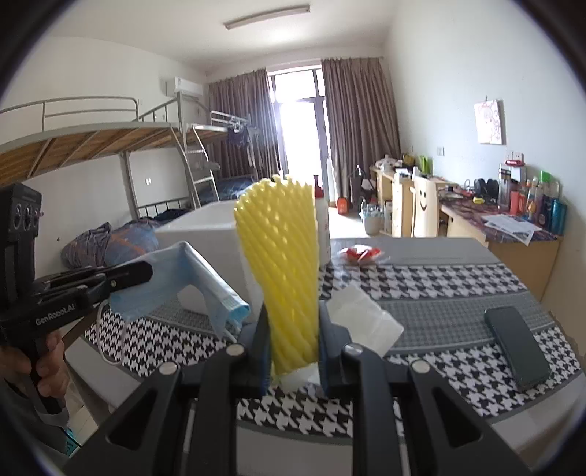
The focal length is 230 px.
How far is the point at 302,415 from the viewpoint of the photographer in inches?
7.45

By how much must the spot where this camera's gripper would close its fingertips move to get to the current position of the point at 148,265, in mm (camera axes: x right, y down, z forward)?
(-123, -23, 31)

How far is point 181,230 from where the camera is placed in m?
0.30

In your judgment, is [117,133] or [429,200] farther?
[117,133]

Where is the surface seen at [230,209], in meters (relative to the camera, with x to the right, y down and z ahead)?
(-0.129, -0.080, 0.440)

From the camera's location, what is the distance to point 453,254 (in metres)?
0.46

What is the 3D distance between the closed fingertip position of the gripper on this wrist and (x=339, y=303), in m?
0.17

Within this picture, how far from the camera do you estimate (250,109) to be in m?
3.40

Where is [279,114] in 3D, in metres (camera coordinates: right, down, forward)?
(-0.256, -2.428, 3.513)

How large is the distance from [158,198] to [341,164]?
2916 mm

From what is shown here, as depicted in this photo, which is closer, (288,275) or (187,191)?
(288,275)

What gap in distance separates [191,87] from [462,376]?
14.137ft

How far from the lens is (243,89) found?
10.705ft

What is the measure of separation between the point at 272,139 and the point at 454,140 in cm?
295.0

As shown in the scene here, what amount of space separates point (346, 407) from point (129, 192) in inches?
116.40

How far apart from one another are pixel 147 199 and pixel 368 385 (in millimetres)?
3165

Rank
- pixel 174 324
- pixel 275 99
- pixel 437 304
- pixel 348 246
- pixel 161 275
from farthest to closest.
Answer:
pixel 275 99, pixel 348 246, pixel 174 324, pixel 437 304, pixel 161 275

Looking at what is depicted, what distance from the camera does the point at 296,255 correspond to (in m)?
0.10

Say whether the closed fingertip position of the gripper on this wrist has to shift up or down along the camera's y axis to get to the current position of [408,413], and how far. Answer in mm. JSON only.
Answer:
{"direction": "down", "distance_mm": 18}

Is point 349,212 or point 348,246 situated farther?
point 349,212

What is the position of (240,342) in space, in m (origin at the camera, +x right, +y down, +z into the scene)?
(-0.021, 0.038, 0.084)

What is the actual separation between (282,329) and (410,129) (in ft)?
11.19

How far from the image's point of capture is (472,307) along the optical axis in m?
0.28

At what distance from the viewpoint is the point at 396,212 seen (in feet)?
6.41

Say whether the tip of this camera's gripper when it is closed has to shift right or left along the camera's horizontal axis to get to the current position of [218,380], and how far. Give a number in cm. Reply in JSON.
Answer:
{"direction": "left", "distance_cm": 2.5}

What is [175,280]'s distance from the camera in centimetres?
17.7

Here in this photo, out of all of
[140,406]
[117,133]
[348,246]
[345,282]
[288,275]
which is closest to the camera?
[140,406]
